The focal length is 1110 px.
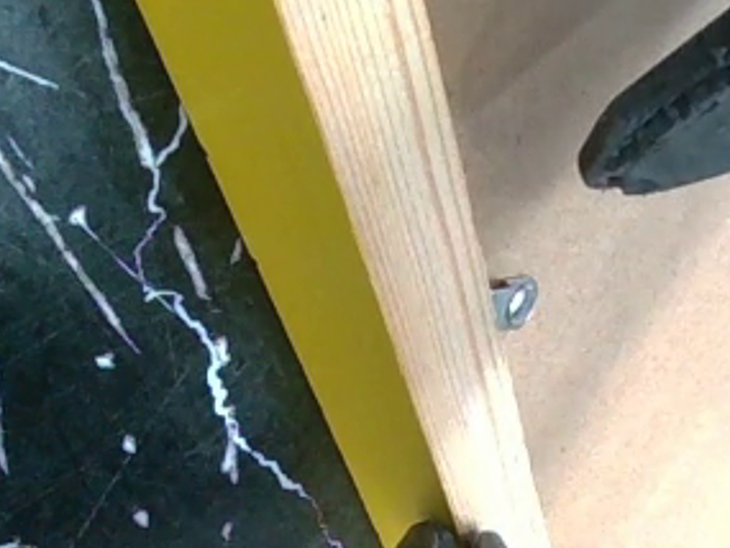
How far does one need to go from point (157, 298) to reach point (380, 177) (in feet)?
0.092

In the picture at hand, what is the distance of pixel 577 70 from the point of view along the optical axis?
0.469ft

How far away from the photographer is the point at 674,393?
0.685 ft

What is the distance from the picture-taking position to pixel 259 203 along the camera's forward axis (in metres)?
0.110

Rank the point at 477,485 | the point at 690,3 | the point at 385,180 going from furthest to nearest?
the point at 690,3 → the point at 477,485 → the point at 385,180

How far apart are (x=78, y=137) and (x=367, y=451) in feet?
0.175

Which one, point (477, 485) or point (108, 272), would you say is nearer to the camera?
point (108, 272)

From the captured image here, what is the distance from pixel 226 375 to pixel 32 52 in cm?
4.4

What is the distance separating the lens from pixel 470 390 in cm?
12.6

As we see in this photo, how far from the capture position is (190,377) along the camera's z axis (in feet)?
0.400

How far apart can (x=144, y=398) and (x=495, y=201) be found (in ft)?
0.166

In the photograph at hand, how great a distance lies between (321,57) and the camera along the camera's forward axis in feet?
0.301

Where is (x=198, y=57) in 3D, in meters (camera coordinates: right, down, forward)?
(-0.014, -0.018, 0.099)

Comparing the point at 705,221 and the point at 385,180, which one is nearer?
the point at 385,180

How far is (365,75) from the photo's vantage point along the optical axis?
0.096 m

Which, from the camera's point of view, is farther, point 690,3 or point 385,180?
point 690,3

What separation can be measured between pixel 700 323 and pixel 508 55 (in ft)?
0.311

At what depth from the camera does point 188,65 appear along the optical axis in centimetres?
10.1

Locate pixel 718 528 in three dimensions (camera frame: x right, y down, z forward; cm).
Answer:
(8.8, 6.3, 26.4)

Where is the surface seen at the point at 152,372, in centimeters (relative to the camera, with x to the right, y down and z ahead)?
(-2.2, 1.0, 11.7)

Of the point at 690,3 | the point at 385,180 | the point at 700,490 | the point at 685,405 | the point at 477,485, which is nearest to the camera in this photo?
the point at 385,180

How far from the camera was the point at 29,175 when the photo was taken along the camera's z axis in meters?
0.099

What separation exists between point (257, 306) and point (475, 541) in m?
0.039
